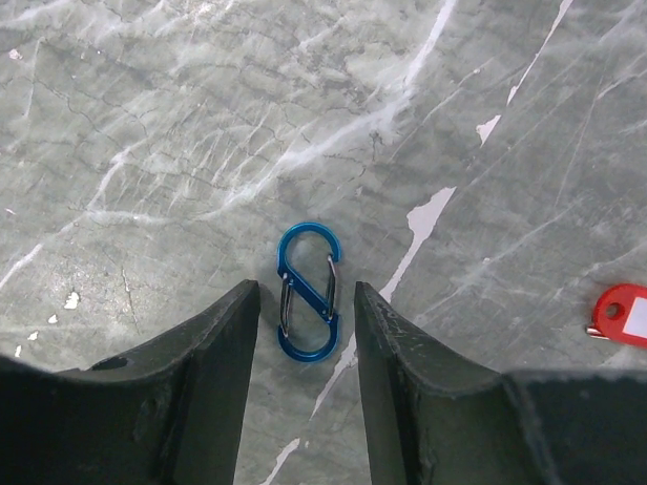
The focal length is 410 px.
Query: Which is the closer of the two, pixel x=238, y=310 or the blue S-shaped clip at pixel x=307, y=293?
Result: pixel x=238, y=310
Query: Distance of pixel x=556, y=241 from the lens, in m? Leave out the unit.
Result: 0.150
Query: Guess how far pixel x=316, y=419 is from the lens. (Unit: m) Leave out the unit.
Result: 0.161
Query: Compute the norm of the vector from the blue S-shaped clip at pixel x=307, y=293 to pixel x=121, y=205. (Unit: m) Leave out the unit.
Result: 0.075
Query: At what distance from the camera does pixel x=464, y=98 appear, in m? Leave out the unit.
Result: 0.143
